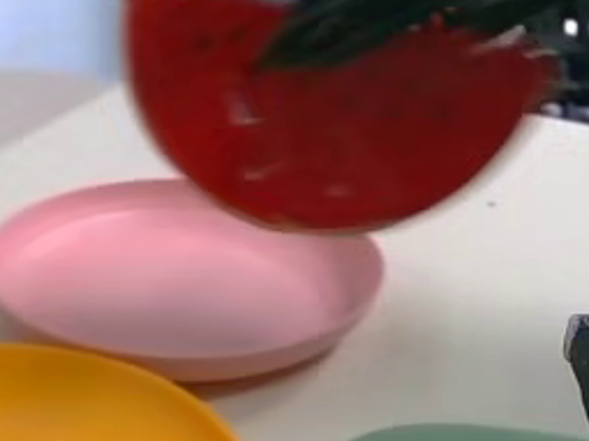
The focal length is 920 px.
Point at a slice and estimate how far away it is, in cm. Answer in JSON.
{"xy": [359, 144], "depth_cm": 31.5}
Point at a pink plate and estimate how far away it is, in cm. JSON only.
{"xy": [137, 271], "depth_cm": 46.0}
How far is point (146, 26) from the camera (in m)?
0.301
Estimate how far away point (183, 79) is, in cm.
31.0
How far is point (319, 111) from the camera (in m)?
0.312
